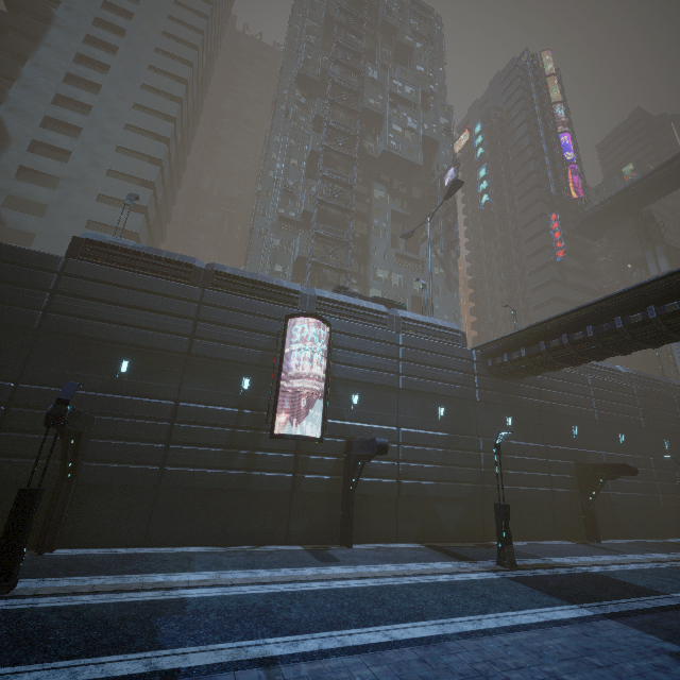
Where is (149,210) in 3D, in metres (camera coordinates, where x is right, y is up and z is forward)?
(-18.86, 12.77, 33.62)

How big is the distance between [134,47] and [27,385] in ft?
139

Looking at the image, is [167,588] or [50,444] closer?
[167,588]

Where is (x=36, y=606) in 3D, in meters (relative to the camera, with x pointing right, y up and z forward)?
(-7.35, -6.45, 8.24)

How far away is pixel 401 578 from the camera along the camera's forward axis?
12.2m

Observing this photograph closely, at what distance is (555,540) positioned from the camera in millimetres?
22141

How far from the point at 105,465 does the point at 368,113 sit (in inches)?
1945

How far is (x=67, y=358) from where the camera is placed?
14.9m

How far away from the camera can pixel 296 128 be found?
142ft

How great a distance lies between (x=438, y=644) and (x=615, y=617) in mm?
6388

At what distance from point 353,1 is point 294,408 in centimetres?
6602

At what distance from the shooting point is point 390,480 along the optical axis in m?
18.7

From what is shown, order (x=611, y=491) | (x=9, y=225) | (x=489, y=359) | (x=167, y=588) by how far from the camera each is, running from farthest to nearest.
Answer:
(x=9, y=225) → (x=611, y=491) → (x=489, y=359) → (x=167, y=588)

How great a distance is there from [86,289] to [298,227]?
1073 inches

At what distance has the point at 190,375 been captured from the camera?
54.3 ft

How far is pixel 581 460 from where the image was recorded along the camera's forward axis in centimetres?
2488

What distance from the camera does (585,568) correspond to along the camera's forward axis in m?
15.4

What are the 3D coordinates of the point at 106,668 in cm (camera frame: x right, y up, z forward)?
(-416, -587, 607)

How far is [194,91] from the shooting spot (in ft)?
144

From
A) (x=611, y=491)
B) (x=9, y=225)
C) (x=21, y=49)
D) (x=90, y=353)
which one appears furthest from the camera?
(x=21, y=49)

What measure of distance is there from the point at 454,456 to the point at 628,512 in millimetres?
16356

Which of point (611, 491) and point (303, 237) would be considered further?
point (303, 237)

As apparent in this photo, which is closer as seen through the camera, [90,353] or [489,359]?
[90,353]
